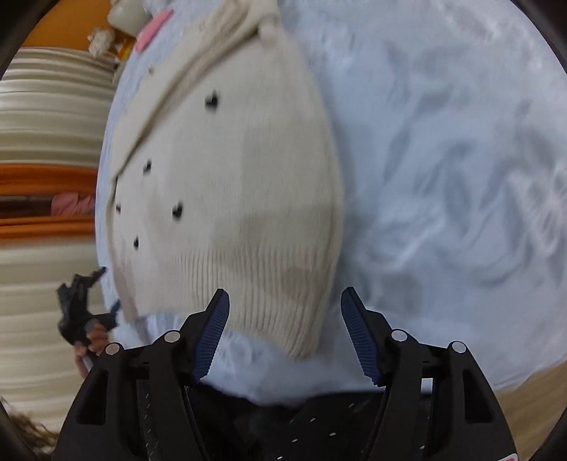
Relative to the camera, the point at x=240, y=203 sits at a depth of 0.167 meters.
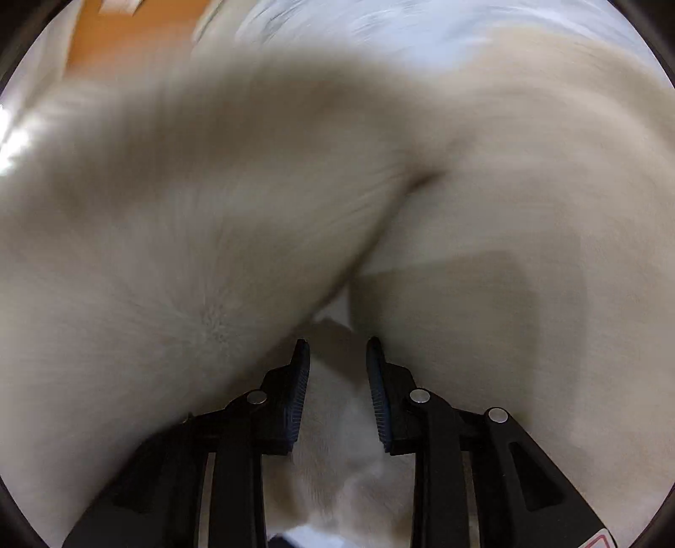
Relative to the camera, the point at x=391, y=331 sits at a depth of 0.121 meters.
